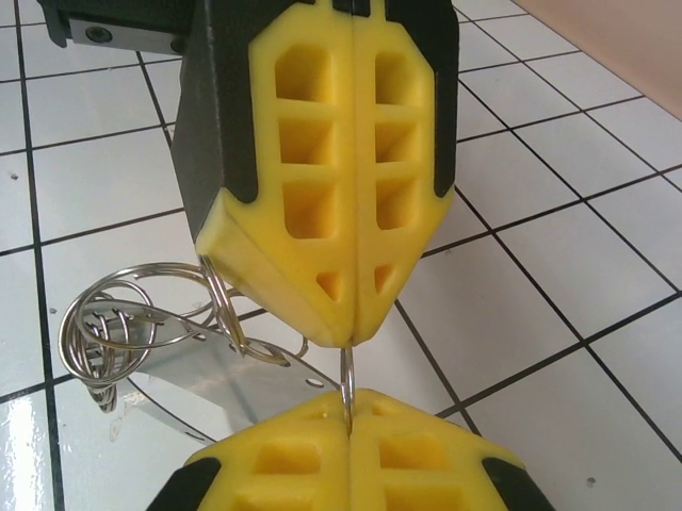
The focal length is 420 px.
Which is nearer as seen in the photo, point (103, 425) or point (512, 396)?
point (103, 425)

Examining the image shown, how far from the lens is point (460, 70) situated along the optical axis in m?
0.46

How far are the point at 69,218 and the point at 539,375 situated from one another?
323 millimetres

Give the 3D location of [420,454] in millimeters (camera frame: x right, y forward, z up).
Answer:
(14, 71, -33)

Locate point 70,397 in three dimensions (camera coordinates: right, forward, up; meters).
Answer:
(-0.141, 0.218, -0.072)

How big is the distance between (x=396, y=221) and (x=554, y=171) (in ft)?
1.11

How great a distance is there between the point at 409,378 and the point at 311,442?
0.18 m

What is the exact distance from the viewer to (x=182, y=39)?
0.11 metres

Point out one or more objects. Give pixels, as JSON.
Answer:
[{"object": "keyring wire", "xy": [346, 373]}, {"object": "flat shiny plate", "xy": [229, 377]}]

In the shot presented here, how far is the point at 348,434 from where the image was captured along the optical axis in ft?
0.23

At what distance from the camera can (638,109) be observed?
1.476 feet

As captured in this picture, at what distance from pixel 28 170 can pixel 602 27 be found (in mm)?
639

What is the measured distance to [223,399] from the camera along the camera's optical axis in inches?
8.62

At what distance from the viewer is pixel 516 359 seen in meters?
0.26

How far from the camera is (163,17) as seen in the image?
0.10 meters

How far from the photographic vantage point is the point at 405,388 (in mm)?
241

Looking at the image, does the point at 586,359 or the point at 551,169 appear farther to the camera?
the point at 551,169

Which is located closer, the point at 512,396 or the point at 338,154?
the point at 338,154
